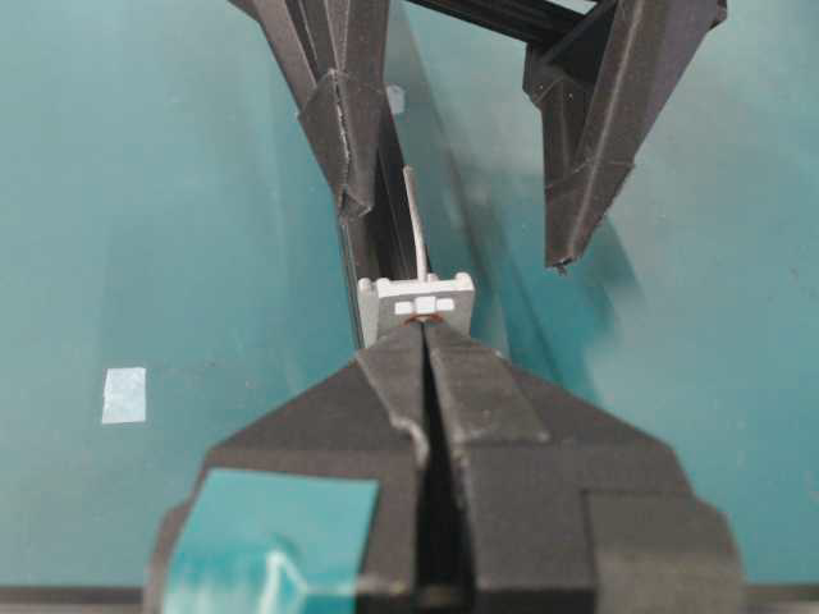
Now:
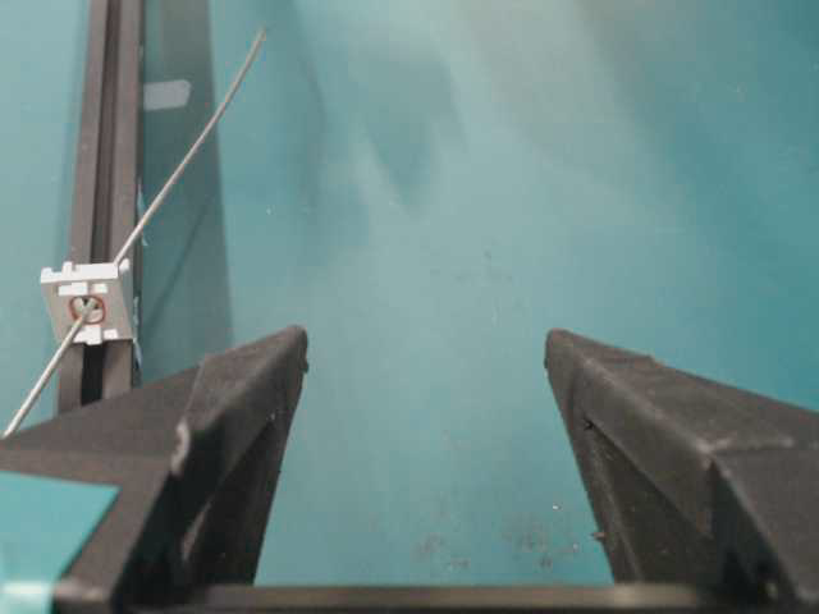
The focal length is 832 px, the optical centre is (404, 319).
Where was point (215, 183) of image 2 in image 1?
[458, 193]
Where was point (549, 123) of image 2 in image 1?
[816, 119]
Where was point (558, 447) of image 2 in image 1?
out of view
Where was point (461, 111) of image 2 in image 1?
[713, 108]
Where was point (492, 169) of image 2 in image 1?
[768, 171]
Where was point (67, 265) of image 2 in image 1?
[365, 281]
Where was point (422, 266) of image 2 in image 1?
[723, 284]
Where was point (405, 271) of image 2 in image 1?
[704, 290]
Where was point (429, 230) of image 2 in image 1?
[718, 242]
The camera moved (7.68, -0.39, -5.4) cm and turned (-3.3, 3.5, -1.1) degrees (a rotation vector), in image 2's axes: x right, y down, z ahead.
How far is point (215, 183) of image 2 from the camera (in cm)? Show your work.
Same point in image 1: (458, 193)
Lens distortion: small
Corrected for the turn = (458, 193) rotated by (3.3, -3.5, 1.1) degrees = (410, 144)
Shift in x = 410 − 215 = 195 px
Pixels from centre = 410 − 404 = 6 px
Depth = (focal length × move right − pixels from centre × move ahead) / shift = (832 × 7.68 − 6 × (-5.4)) / 195 = (6389.76 − (-32.4)) / 195 = 6422.16 / 195 = 32.9 cm
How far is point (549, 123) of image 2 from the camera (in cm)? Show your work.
Same point in image 1: (816, 119)
Lens distortion: small
Corrected for the turn = (816, 119) rotated by (3.3, -3.5, 1.1) degrees = (764, 81)
Shift in x = 764 − 549 = 215 px
Pixels from centre = 764 − 404 = 360 px
Depth = (focal length × move right − pixels from centre × move ahead) / shift = (832 × 7.68 − 360 × (-5.4)) / 215 = (6389.76 − (-1944)) / 215 = 8333.76 / 215 = 38.8 cm
